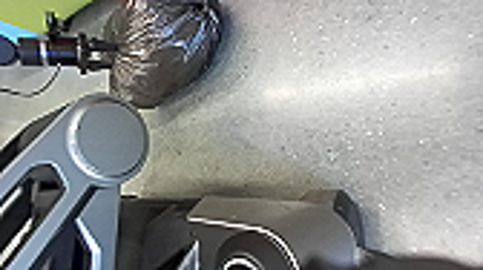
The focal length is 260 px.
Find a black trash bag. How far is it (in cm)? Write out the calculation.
Location: (165, 30)
Edge pixels: (119, 54), (214, 54)
Size in pixels = 214 - 119 = 95 px
Physical size ≈ 21.2 cm
Depth = focal length * physical size / size in pixels = 260 * 21.2 / 95 = 58.0 cm
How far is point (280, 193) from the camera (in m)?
0.532
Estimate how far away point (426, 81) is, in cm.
41.6
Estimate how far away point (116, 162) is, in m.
0.323
